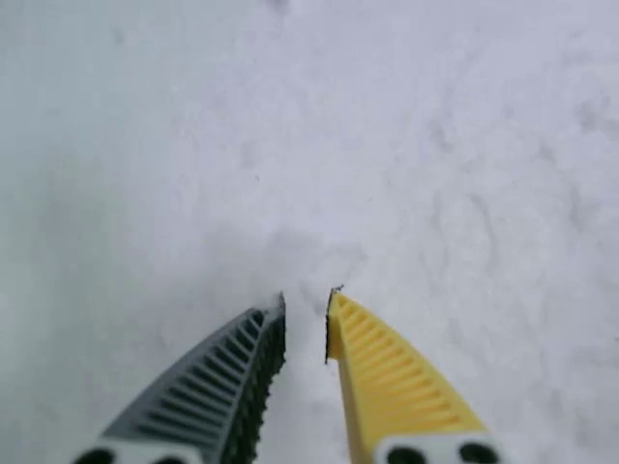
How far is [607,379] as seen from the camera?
0.136 m

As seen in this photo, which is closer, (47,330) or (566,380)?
(566,380)

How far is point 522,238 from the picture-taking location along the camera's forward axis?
0.481 ft

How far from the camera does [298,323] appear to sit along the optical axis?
0.492 feet

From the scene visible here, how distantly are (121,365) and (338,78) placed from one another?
0.428 ft

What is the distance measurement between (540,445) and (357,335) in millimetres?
75

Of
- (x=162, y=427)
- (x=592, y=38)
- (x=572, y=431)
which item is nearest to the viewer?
(x=162, y=427)

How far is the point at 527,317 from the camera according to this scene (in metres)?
0.142

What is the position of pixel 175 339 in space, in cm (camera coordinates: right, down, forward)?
(-4.7, 3.7, 15.4)

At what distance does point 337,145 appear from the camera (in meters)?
0.160

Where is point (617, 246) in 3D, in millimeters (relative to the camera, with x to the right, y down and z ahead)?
(100, 4, 143)

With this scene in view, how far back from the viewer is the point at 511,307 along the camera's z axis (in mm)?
143

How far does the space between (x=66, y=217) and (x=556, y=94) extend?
185 mm

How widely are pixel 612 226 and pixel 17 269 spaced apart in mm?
212

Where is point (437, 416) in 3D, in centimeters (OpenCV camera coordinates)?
(2.5, 3.5, 8.4)

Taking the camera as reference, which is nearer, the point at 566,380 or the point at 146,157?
the point at 566,380

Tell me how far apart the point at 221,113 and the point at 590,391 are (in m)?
0.157

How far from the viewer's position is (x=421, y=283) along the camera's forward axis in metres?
0.148

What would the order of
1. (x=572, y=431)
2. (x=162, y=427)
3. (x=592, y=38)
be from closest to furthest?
1. (x=162, y=427)
2. (x=572, y=431)
3. (x=592, y=38)

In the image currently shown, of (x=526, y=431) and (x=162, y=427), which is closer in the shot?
(x=162, y=427)

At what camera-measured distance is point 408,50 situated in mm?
164

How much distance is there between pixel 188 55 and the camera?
0.174 metres

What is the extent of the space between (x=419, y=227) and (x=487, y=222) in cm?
2.3
